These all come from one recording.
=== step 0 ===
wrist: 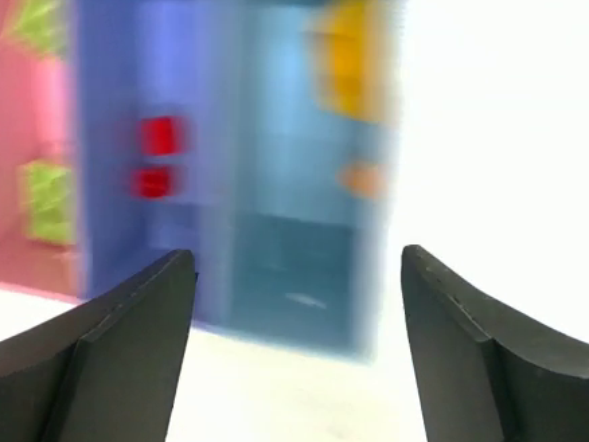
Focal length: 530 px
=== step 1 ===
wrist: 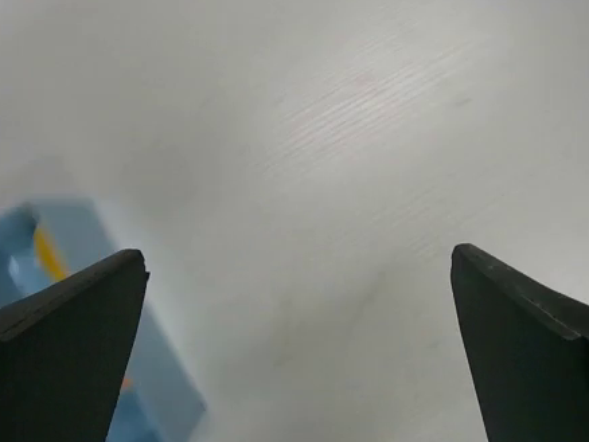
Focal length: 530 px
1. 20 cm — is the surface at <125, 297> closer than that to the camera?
yes
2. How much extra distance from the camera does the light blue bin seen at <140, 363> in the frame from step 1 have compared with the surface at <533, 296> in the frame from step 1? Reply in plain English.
My estimate is 20.1 cm.
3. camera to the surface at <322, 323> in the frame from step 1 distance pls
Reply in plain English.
That's 35.6 cm.
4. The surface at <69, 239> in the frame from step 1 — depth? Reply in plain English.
Around 35.7 cm.
